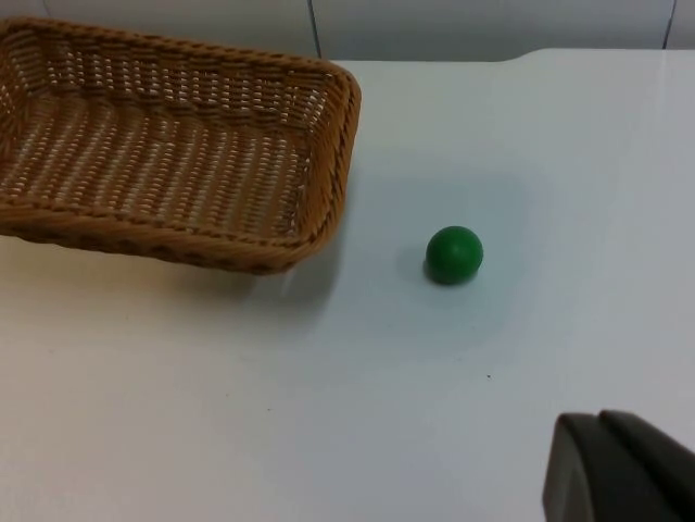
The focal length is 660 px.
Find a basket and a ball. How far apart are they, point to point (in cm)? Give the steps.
Basket: at (164, 152), depth ≈ 60.0 cm
Ball: at (455, 256), depth ≈ 49.7 cm
Gap in the image plane ≈ 26.4 cm
Depth gap = 60.0 - 49.7 = 10.3 cm
Total distance = sqrt(gap in the image plane^2 + depth gap^2) = sqrt(26.4^2 + 10.3^2) = 28.3 cm
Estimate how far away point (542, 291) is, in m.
0.51
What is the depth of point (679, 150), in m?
0.60
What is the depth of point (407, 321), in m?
0.51
